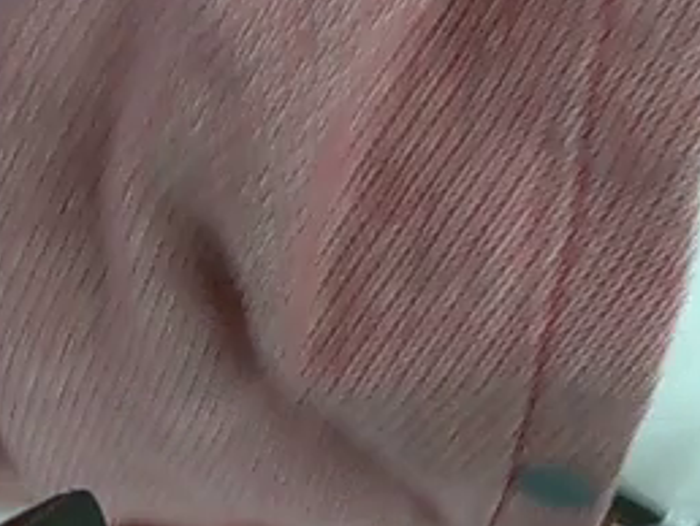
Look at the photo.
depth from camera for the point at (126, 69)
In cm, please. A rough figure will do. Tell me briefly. From the lens, the point at (126, 69) is about 16cm away.
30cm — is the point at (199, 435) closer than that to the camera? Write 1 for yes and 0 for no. 1
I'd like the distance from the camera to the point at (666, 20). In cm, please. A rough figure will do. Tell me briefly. Relative to the camera, the point at (666, 20) sits at a depth of 14cm.
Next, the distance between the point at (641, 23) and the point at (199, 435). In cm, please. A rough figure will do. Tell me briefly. The Euclidean distance from the point at (641, 23) to the point at (199, 435) measures 9cm.
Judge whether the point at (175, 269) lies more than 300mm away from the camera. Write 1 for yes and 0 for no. 0
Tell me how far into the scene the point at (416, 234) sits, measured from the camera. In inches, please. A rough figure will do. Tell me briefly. The depth of the point at (416, 234) is 6in.
